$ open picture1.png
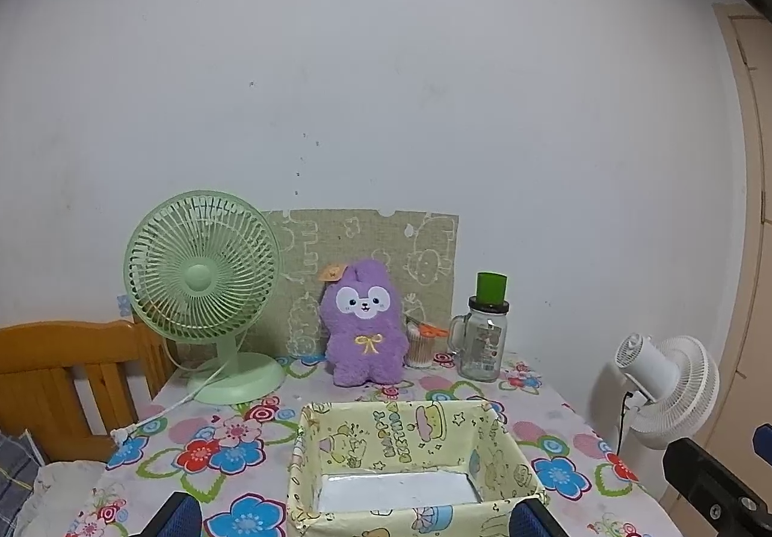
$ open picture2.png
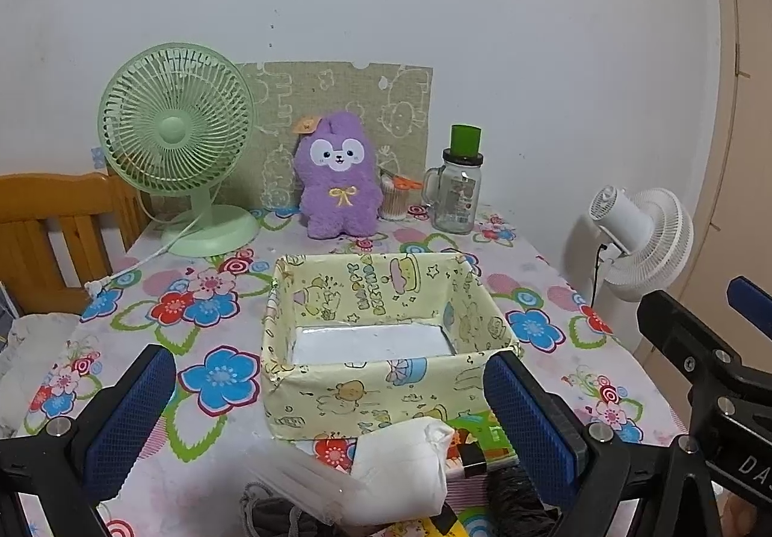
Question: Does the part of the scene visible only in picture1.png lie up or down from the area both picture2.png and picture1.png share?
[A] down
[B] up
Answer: B

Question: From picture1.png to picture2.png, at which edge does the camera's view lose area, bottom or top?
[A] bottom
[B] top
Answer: B

